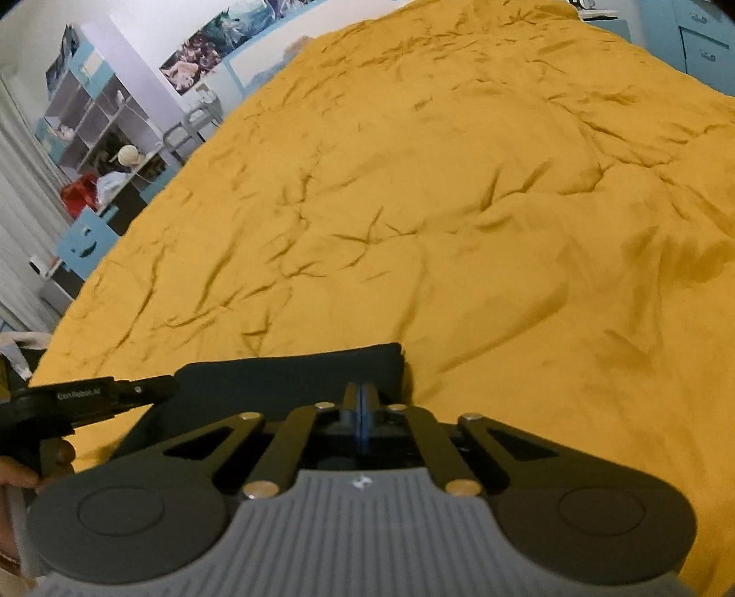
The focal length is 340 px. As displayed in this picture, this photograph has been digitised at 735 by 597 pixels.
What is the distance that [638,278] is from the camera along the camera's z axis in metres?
0.125

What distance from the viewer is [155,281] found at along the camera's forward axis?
1.795ft

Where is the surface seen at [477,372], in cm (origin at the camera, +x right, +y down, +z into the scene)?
(5.2, 2.9, 14.8)

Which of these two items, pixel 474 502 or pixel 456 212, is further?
pixel 456 212

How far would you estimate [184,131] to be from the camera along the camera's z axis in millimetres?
1538

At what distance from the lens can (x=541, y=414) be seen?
4.60 inches

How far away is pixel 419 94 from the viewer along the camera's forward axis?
19.68 inches

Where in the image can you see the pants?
(285, 372)

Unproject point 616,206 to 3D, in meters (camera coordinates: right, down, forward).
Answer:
(0.161, -0.065, 0.168)

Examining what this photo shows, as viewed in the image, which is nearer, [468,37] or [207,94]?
[468,37]

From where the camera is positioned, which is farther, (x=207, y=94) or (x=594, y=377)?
(x=207, y=94)

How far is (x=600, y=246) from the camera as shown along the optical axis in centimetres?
14.9

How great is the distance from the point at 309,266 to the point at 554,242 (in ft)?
0.674

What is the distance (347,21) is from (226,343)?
1.757m

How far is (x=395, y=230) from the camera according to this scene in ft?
0.908

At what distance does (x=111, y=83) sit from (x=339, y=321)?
7.714 ft

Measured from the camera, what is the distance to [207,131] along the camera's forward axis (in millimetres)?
1685

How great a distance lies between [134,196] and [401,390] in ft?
8.138
